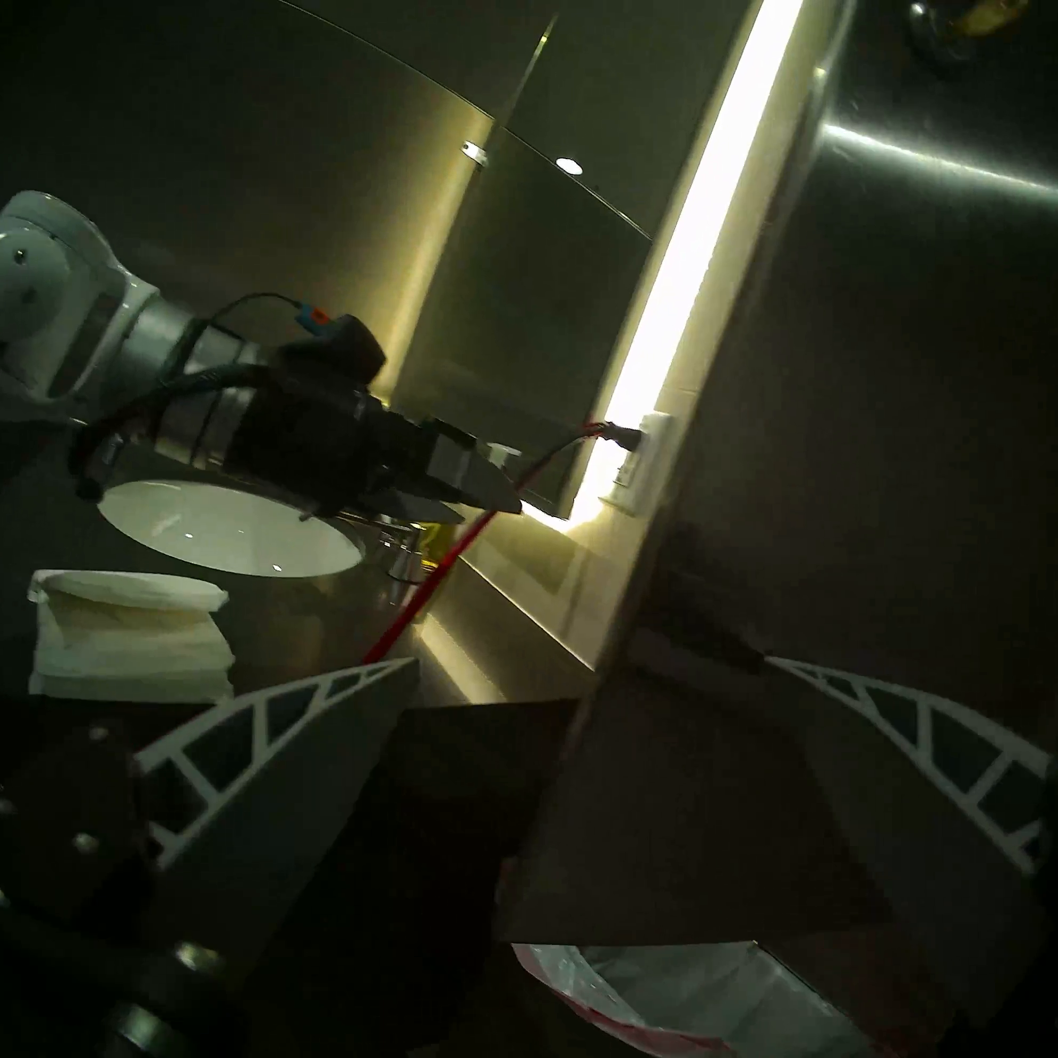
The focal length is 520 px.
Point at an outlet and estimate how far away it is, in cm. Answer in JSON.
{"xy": [637, 480], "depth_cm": 58.5}
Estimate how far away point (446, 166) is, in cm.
108.2
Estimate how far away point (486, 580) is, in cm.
77.8
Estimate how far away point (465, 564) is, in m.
0.817
